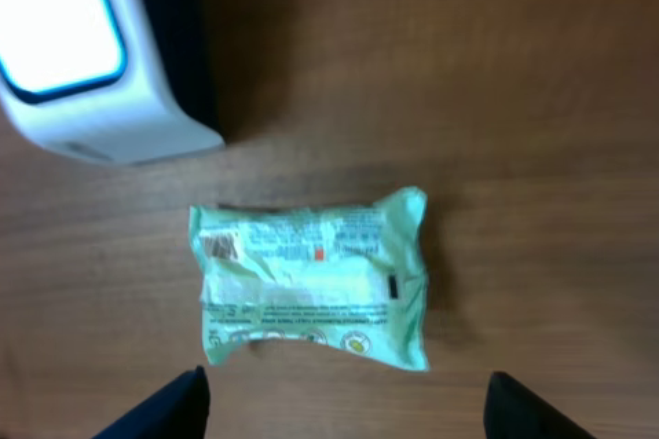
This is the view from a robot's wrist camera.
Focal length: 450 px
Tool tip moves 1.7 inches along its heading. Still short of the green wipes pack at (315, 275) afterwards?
Yes

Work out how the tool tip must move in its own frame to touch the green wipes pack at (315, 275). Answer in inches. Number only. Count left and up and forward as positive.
[0.6, -1.3, 4.1]

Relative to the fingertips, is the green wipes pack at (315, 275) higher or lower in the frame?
Higher

